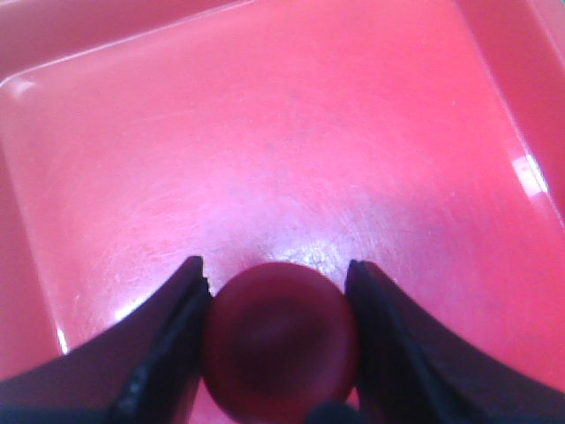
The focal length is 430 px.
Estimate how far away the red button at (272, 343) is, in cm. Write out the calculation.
Real size ~ 3.7 cm
Opposite edges: (202, 343), (357, 343)
Size in pixels = 357 - 202 = 155 px
Depth = focal length * real size / size in pixels = 430 * 3.7 / 155 = 10.3 cm
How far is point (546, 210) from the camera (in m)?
0.191
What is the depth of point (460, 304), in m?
0.182
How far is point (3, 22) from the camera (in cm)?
17.6
